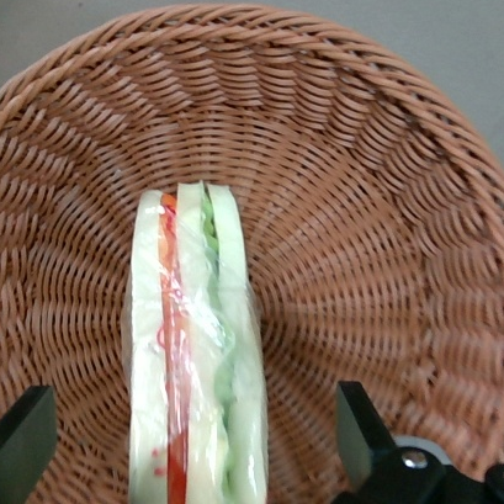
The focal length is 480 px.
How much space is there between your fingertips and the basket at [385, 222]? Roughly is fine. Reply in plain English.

From the end effector fingertips to the basket at [385, 222] it is 14 cm.

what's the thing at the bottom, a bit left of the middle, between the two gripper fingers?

it's a sandwich in clear plastic wrap.

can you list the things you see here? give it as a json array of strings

["wicker basket", "wrapped sandwich", "gripper fingers"]

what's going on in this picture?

a plastic-wrapped sandwich sits in a round brown wicker basket, with a dark gripper reaching in from the bottom.

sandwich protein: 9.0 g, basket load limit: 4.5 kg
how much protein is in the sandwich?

9.0 g

